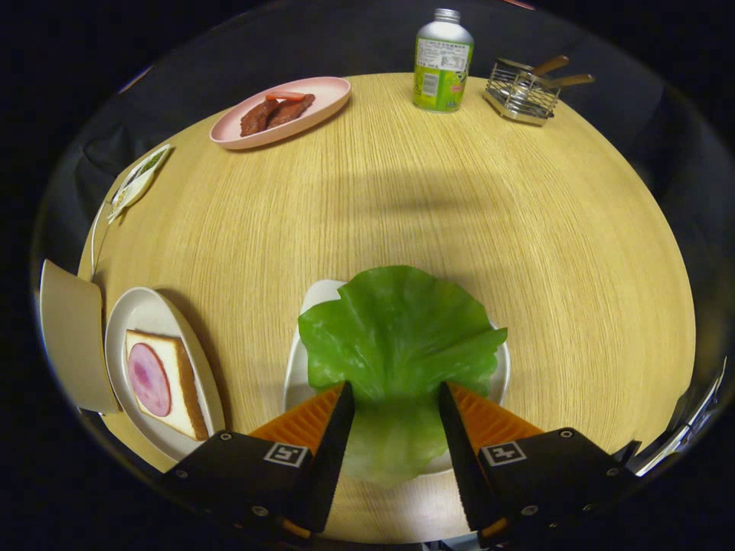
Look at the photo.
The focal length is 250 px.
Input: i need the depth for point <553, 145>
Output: approximately 7.7 in
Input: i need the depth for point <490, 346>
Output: approximately 5.3 in
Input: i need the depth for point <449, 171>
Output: approximately 7.7 in
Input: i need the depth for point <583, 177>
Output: approximately 7.0 in
